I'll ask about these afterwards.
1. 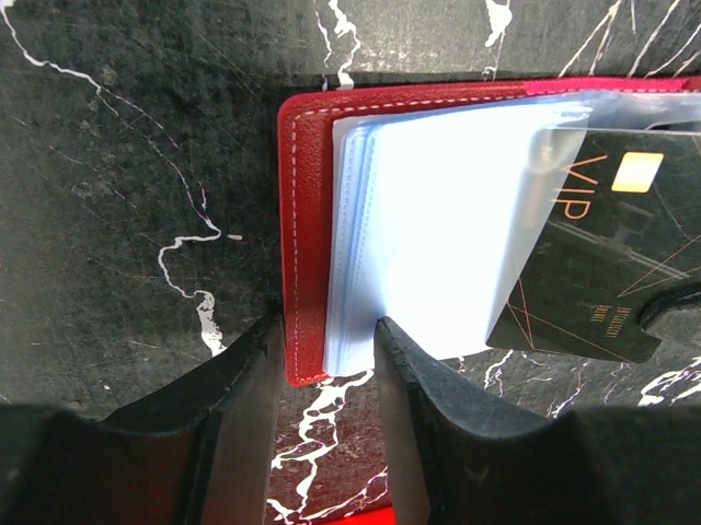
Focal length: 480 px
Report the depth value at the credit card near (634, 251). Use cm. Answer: roughly 13.5 cm
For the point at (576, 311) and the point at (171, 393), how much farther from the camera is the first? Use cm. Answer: roughly 7.0 cm
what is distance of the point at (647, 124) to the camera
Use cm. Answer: roughly 12.1 cm
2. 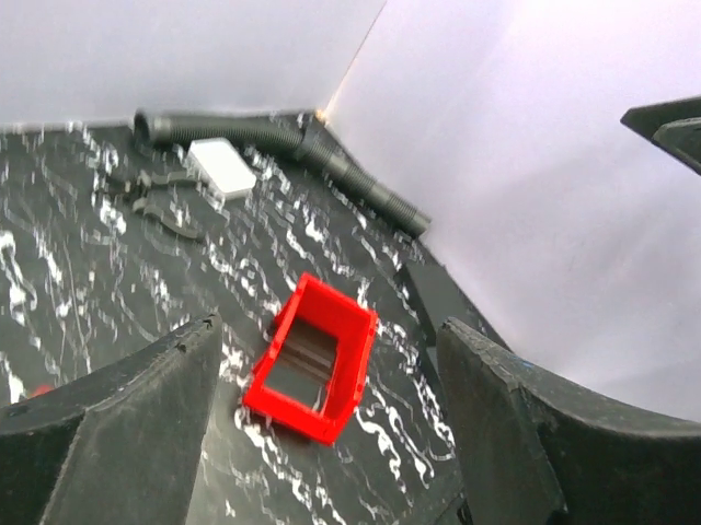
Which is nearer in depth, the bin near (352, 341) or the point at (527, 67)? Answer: the bin near (352, 341)
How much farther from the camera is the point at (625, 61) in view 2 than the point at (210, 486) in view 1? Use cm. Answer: 63.3 cm
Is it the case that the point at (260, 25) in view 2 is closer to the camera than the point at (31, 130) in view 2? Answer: nope
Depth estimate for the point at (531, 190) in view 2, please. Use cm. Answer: roughly 82.7 cm
